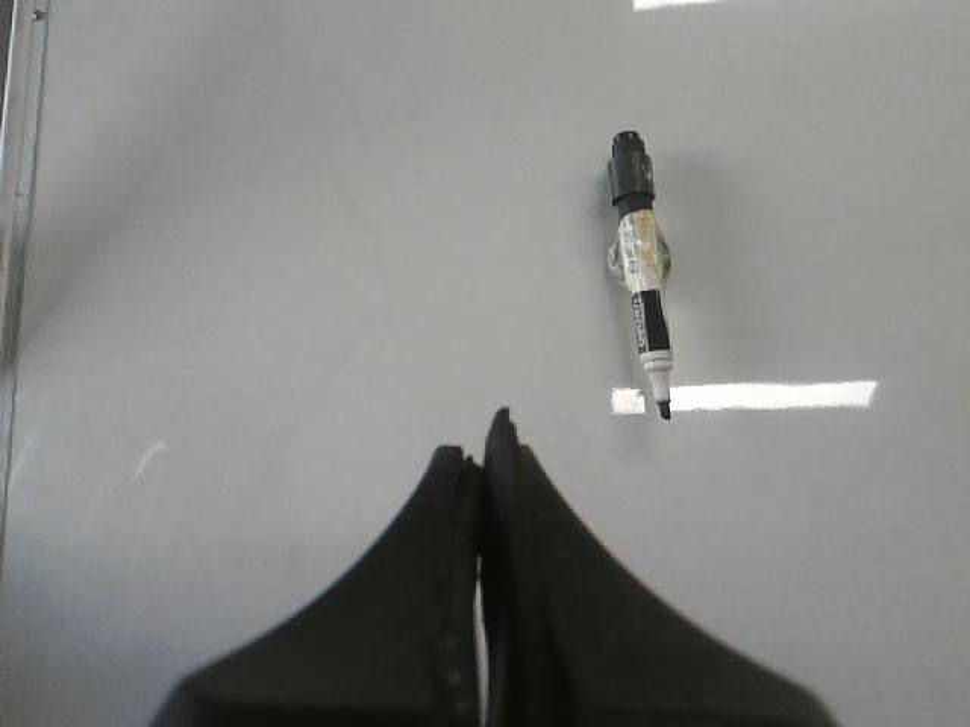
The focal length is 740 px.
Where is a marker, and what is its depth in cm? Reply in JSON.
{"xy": [641, 250], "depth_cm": 33.9}
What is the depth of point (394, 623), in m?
0.068
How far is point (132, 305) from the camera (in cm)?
38.8
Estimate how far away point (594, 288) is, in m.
0.363
